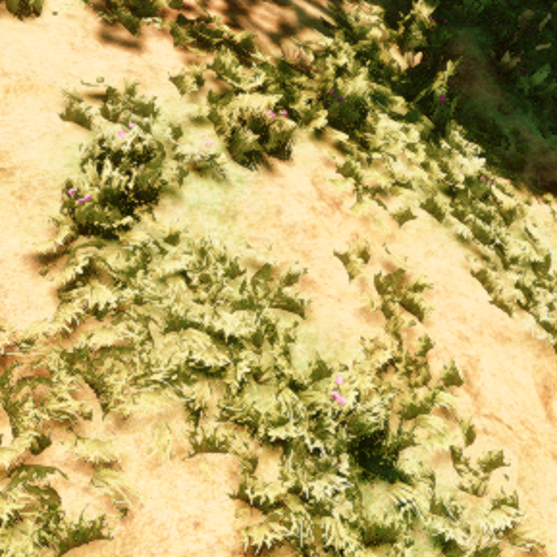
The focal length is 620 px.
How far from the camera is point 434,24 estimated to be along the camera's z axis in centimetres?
744

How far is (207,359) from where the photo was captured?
12.9 ft

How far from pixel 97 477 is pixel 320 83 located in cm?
457

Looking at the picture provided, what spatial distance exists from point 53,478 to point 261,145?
325 cm

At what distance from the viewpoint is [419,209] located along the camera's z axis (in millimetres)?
5764

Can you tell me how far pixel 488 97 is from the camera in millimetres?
7523

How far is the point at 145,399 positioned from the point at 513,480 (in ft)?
8.64

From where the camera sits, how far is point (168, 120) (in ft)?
16.8

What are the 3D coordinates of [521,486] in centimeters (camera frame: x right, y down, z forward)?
(170, 147, 433)

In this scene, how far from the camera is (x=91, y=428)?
135 inches

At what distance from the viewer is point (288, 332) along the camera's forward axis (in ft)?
14.1

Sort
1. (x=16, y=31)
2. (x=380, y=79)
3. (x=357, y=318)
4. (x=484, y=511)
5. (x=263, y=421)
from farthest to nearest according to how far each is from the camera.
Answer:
(x=380, y=79) > (x=16, y=31) > (x=357, y=318) > (x=484, y=511) > (x=263, y=421)

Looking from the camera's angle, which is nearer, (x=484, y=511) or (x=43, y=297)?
(x=43, y=297)

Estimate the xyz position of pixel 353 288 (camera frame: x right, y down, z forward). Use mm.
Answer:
(572, 83, 4768)

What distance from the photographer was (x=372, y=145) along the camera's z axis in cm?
597

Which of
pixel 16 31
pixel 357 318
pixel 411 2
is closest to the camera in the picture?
pixel 357 318

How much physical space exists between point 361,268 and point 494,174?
260cm

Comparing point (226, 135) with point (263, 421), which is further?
point (226, 135)

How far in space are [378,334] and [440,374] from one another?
580 millimetres

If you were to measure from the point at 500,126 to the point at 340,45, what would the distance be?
211 centimetres

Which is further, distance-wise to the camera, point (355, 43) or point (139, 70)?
point (355, 43)

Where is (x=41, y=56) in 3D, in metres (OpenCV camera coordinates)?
(-1.95, -1.81, 5.06)

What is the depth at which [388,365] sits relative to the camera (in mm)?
4459
